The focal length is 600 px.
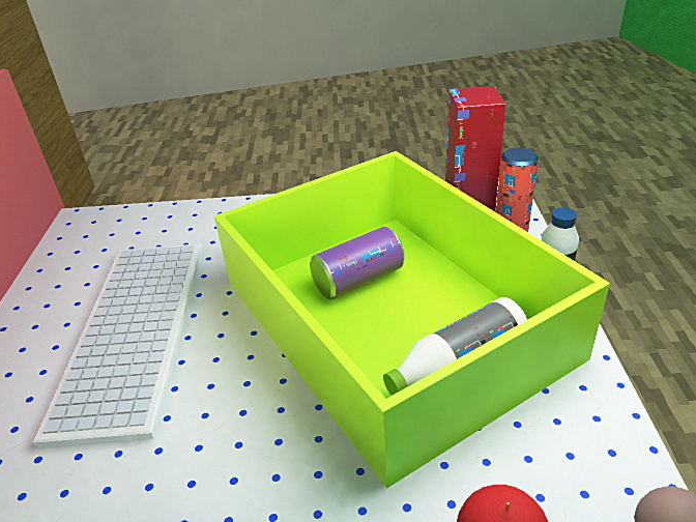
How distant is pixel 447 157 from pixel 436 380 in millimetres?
485

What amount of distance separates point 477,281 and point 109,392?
499 mm

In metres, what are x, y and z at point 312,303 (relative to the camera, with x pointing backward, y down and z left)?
(-0.829, 0.059, 0.049)

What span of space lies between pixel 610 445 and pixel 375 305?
337 mm

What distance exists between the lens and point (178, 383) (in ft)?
2.40

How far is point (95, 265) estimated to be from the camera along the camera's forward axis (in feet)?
3.08

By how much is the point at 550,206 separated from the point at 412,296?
1.79 meters

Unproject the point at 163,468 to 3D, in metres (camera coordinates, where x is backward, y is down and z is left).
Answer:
(-0.639, 0.220, 0.196)

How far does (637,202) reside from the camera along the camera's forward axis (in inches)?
94.99

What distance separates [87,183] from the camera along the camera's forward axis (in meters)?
2.73

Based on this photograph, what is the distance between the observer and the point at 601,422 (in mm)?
645

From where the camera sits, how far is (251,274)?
753mm

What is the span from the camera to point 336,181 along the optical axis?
87.7 centimetres

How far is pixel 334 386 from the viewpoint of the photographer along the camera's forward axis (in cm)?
62.7

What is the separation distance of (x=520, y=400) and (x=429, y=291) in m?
0.22

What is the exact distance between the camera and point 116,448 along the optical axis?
2.175ft

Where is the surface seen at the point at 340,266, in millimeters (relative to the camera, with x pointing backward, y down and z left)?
(-797, 8, 10)

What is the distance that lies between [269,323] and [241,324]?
6.4 centimetres
